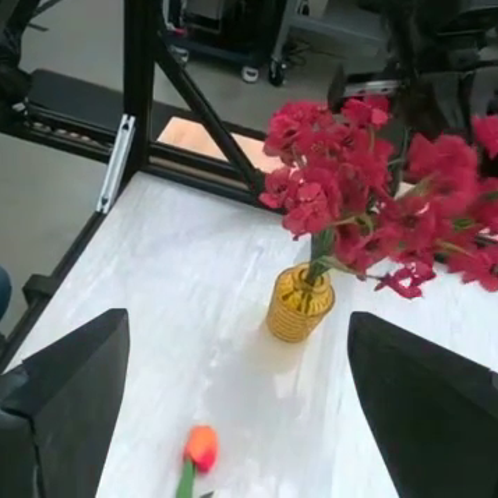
Q1. Is the yellow vase sitting left or right of the fingertips?
A1. right

Q2. Estimate the camera's range to the yellow vase.
A2. 522 millimeters

